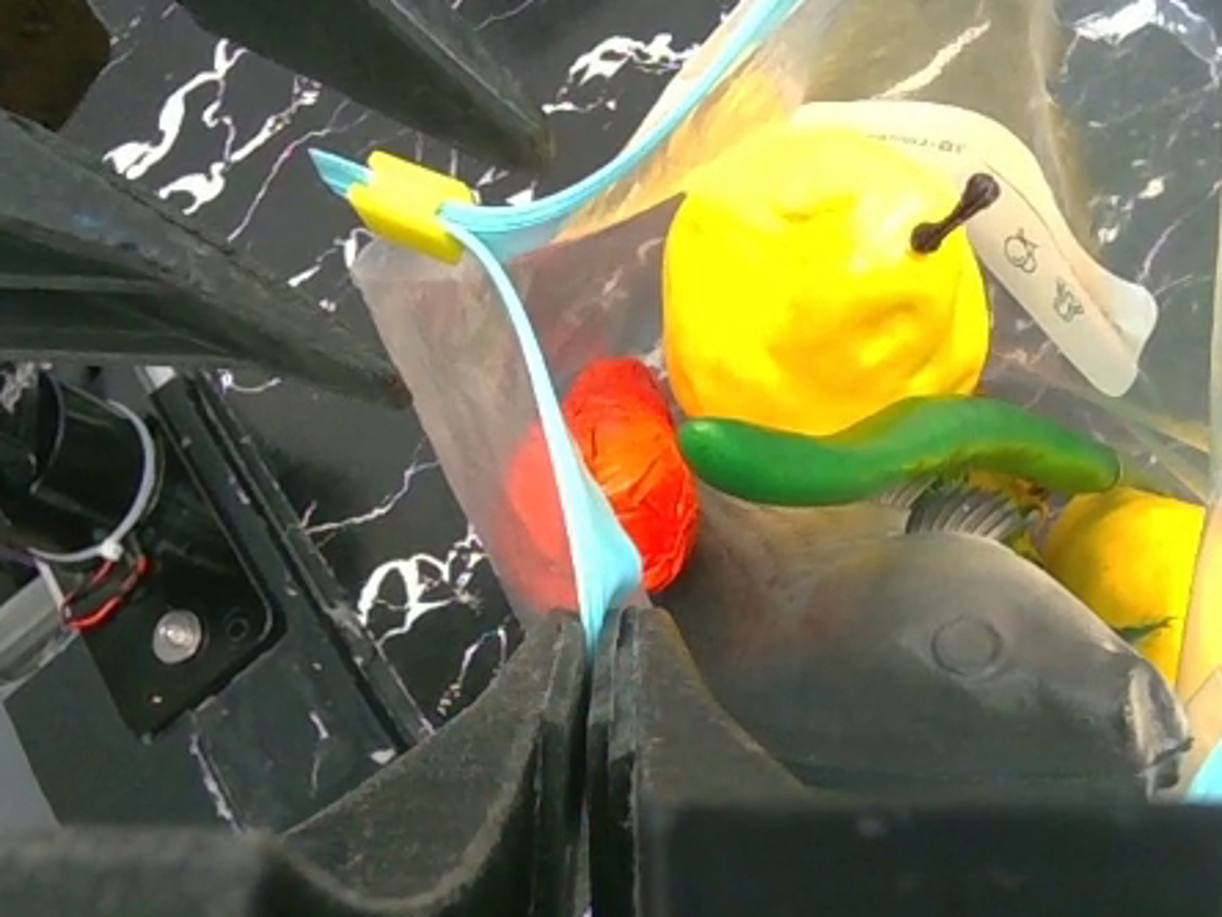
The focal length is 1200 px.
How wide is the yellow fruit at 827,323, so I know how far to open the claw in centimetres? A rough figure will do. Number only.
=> 5
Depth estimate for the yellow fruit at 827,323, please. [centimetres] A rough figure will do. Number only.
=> 19
